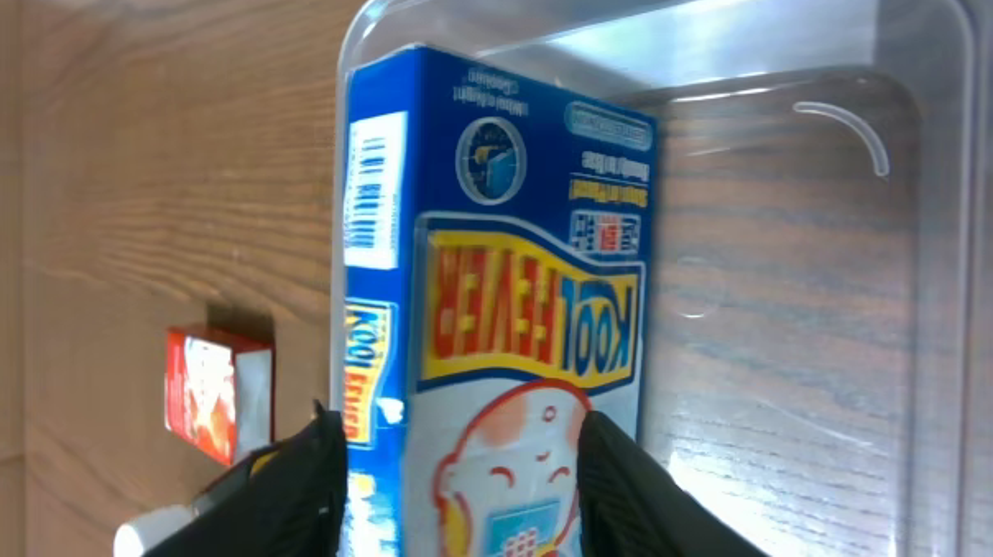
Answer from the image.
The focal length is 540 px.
1. Going by the picture, should the container @ (808, 71) be shifted left or right to make it more off-centre?
right
2. With pixel x increasing to the right, is the white cap @ (140, 534)'s x-coordinate minus the image centre's x positive or negative?
negative
